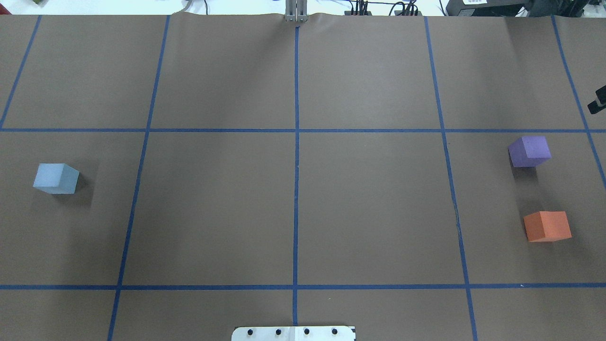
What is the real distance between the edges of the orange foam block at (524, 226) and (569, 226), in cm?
8.6
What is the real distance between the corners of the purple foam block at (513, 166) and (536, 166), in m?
0.05
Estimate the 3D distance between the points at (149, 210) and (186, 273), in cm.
18.4
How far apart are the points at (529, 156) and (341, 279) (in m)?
0.55
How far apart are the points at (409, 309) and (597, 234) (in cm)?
51.3
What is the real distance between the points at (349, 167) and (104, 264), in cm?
62.9
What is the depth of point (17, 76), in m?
0.94
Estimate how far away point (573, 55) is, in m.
1.00
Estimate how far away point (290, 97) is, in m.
0.94
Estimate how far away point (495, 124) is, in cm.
91.4
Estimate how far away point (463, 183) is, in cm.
85.4
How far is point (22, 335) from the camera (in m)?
0.71
